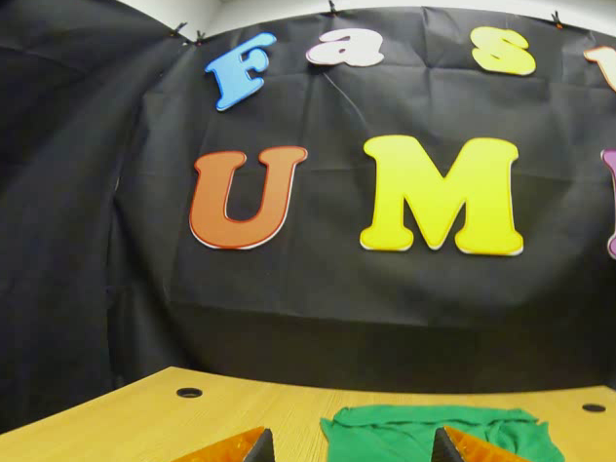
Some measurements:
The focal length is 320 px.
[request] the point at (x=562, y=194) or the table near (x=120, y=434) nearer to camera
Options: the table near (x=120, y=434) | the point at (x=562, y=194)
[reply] the table near (x=120, y=434)
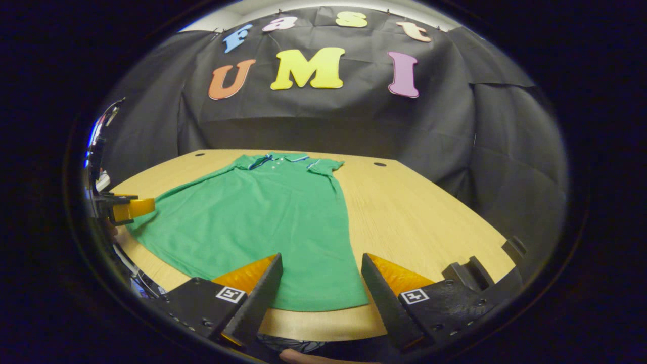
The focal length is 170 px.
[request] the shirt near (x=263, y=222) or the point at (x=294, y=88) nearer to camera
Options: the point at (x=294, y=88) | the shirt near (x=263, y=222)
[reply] the shirt near (x=263, y=222)
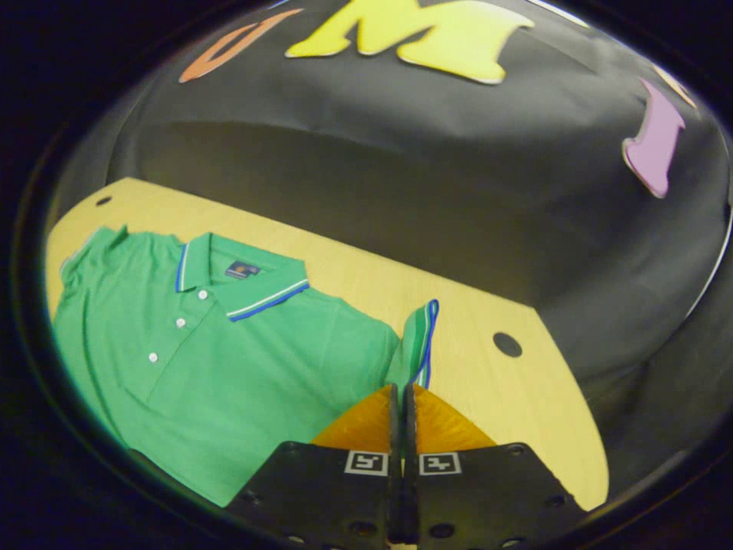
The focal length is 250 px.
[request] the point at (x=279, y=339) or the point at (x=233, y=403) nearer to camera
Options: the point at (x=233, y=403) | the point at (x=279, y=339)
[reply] the point at (x=233, y=403)
